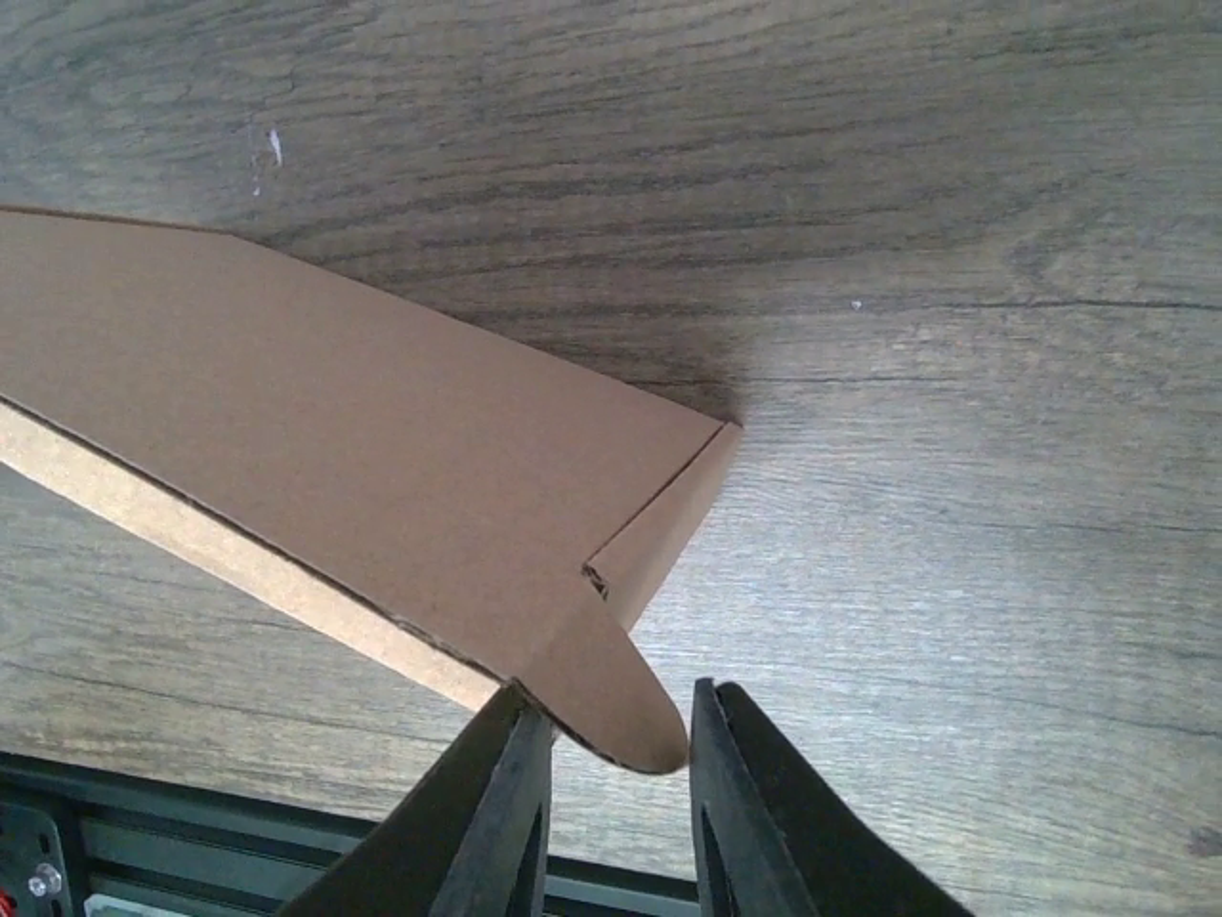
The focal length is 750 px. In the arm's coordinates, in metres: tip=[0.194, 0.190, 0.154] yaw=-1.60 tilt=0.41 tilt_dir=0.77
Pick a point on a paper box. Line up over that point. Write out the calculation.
Paper box: pixel (451, 497)
Going straight down, the gripper lands at: (619, 727)
Error right in the picture: about -0.039 m
Error up in the picture: about 0.022 m
Picture right, in the arm's axes = (cos(yaw), sin(yaw)) = (cos(-1.60), sin(-1.60)) = (-0.029, -1.000)
Picture up, in the arm's axes = (-sin(yaw), cos(yaw)) = (1.000, -0.029)
Move = error right * picture right + error up * picture up = -0.039 * (-0.029, -1.000) + 0.022 * (1.000, -0.029) = (0.023, 0.038) m
Goal = tip + move = (0.194, 0.190) + (0.023, 0.038) = (0.217, 0.228) m
Distance to move = sqrt(0.023^2 + 0.038^2) = 0.044 m
Lined up already (within 0.02 m)? 0.044 >= 0.02, so no
